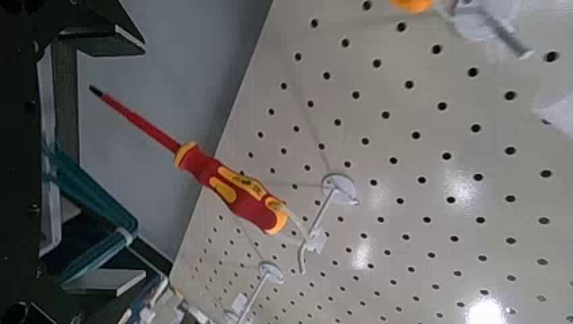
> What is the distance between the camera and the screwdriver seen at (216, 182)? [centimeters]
It's 22.1 centimeters away.
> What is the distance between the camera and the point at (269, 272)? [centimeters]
It's 38.6 centimeters away.
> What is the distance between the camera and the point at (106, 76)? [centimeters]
It's 39.6 centimeters away.
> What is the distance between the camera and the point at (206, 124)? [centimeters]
It's 35.7 centimeters away.
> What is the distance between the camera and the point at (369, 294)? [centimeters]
It's 33.5 centimeters away.
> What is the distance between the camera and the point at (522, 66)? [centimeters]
It's 18.3 centimeters away.
